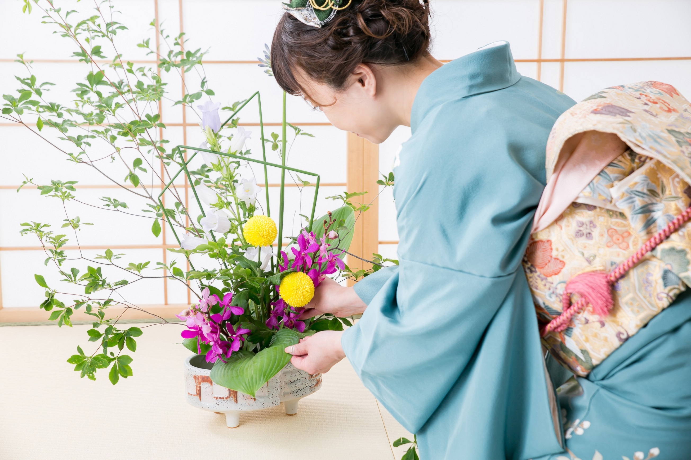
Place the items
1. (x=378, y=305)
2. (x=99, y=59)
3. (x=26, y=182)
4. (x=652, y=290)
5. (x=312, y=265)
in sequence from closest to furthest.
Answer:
(x=652, y=290)
(x=378, y=305)
(x=312, y=265)
(x=26, y=182)
(x=99, y=59)

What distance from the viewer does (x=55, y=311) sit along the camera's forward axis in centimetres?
109

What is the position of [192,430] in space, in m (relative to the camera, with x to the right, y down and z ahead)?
(-0.39, 0.51, 1.29)

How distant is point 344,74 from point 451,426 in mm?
549

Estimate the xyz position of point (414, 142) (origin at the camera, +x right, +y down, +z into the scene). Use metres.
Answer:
(0.09, -0.12, 0.68)

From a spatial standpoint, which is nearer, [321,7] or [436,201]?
[436,201]

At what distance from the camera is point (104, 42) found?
7.60 ft

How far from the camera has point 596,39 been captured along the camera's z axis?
252 cm

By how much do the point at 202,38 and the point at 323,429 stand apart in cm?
191

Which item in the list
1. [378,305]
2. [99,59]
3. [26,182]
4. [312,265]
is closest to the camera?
[378,305]

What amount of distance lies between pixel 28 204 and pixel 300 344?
2075mm

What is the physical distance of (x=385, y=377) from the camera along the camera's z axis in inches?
28.8

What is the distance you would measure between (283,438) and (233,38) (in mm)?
1897

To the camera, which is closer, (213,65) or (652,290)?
(652,290)

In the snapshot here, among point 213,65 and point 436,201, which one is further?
point 213,65

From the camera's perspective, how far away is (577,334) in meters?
0.62

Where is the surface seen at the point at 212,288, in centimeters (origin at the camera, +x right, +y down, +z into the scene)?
(-28, 12, 106)

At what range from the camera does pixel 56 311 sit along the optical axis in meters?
1.08

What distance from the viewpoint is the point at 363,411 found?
1410 mm

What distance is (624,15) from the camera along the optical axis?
2488 millimetres

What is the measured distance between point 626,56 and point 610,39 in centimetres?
12

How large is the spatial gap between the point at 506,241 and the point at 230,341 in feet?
2.22

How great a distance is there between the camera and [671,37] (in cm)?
252
